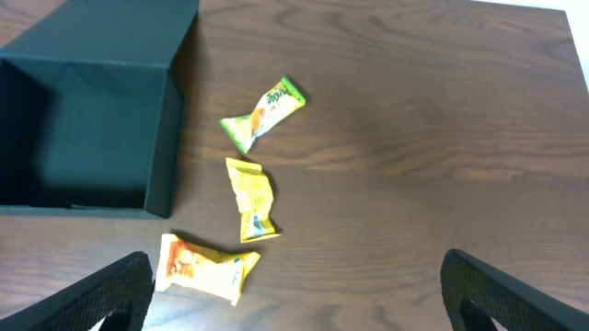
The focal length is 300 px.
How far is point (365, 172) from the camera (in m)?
0.44
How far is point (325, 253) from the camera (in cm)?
40.2
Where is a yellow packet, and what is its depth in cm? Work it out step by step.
Pixel: (250, 183)
Endpoints: (246, 162), (261, 239)
Span in the image = sqrt((261 - 246)**2 + (239 - 162)**2) = 78 px
True span ~ 10.5 cm
Depth = focal length * true span / span in the image = 300 * 10.5 / 78 = 40.4 cm
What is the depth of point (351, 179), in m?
0.43
